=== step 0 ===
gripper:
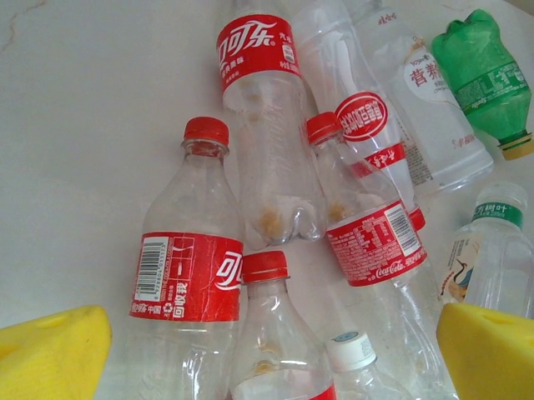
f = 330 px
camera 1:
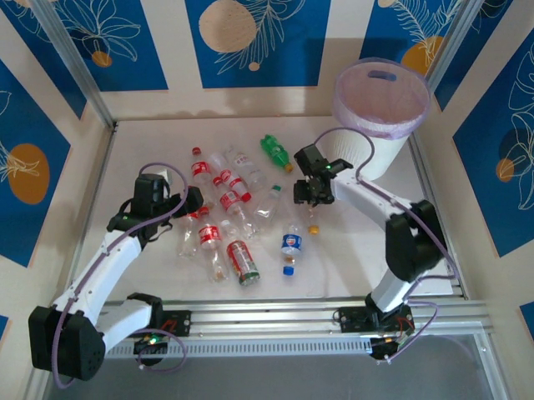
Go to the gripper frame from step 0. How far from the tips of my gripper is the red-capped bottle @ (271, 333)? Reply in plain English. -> 4.4 inches in a straight line.
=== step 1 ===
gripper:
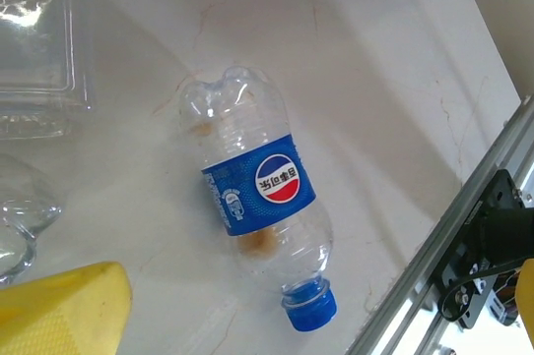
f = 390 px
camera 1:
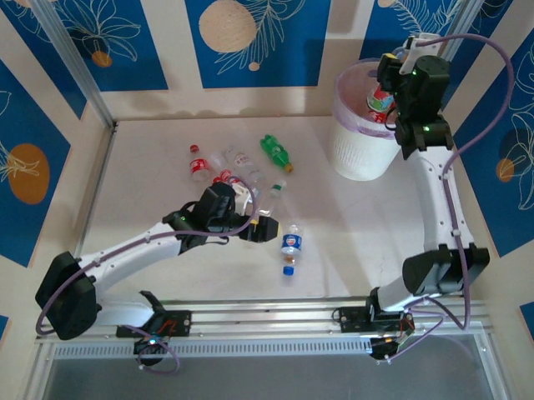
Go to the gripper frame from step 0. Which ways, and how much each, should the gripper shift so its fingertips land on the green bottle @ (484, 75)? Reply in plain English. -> 8.6 inches to the right, 1.7 inches up and 11.3 inches forward to reach the green bottle @ (484, 75).
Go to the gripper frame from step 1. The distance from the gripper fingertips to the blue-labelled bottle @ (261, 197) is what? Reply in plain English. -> The fingertips are 4.6 inches from the blue-labelled bottle @ (261, 197).
